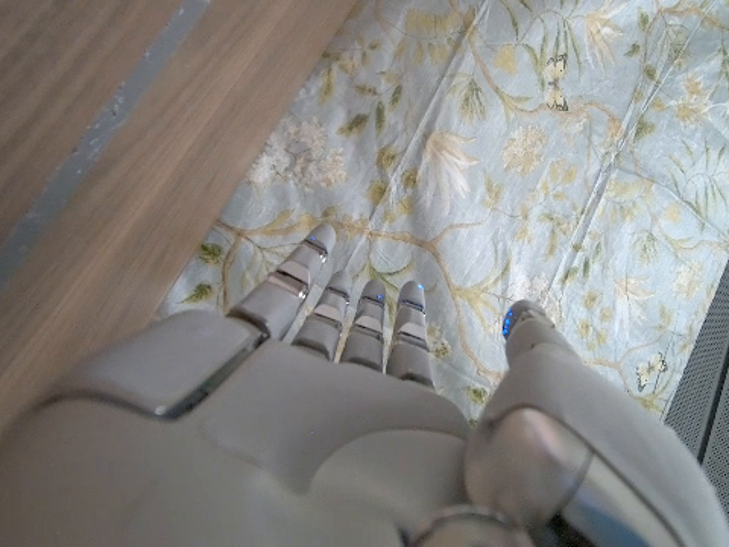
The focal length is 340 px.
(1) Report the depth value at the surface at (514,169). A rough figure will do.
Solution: 53 cm
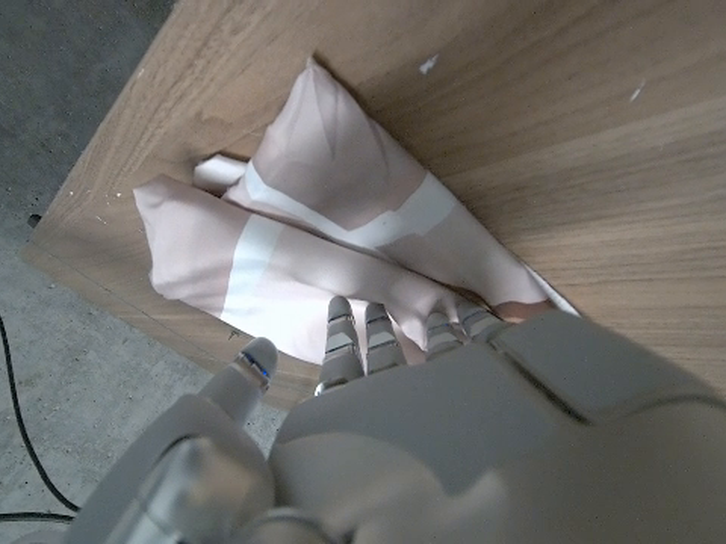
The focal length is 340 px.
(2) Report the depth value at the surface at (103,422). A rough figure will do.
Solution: 74 cm
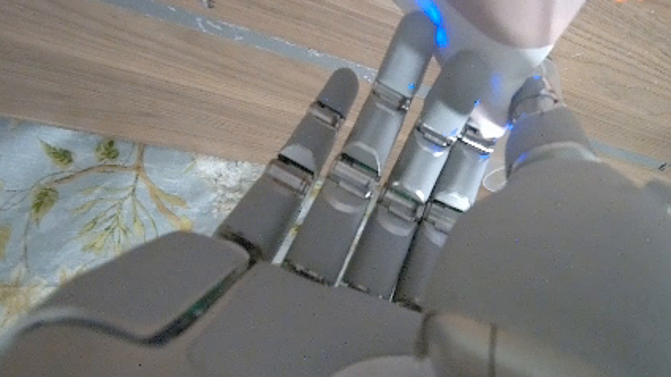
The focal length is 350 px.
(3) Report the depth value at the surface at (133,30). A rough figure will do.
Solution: 31 cm
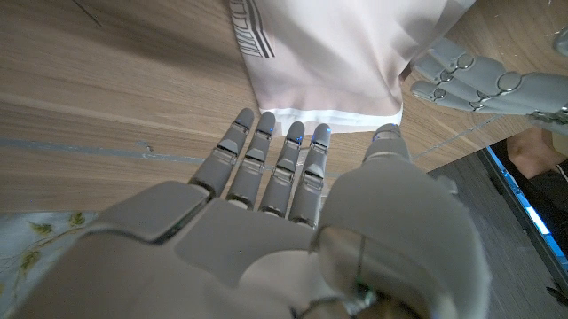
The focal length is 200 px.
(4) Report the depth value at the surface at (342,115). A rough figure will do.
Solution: 23 cm
